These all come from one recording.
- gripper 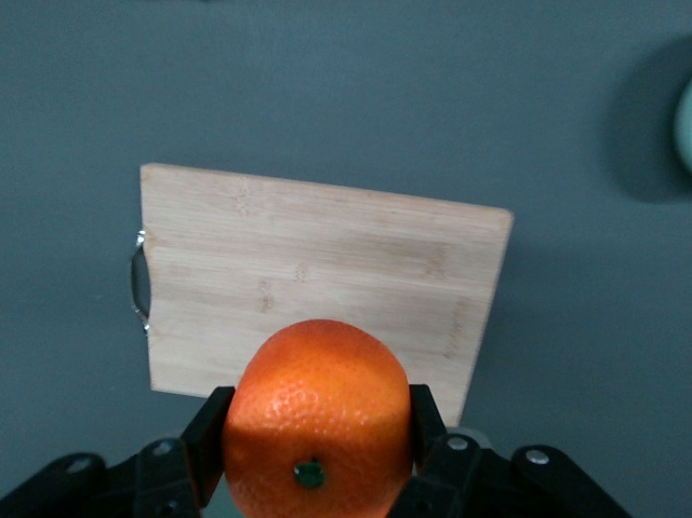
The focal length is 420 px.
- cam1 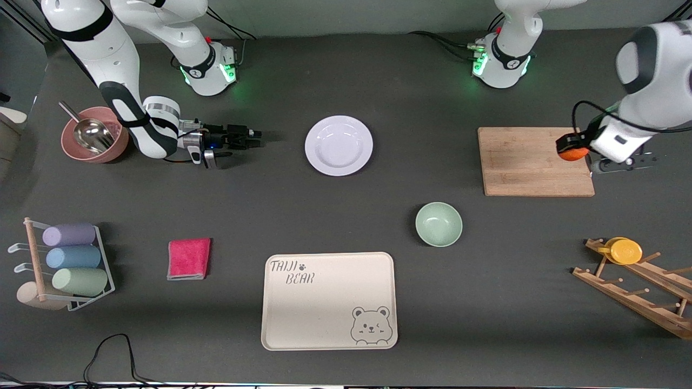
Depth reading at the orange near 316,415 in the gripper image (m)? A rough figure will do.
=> That's 0.13 m.
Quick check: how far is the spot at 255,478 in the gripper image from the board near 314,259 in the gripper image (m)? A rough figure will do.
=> 0.27 m or so.
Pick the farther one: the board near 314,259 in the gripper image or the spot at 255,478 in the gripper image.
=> The board near 314,259 in the gripper image, it's more distant.
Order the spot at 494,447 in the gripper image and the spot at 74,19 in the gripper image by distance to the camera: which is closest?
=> It's the spot at 74,19 in the gripper image.
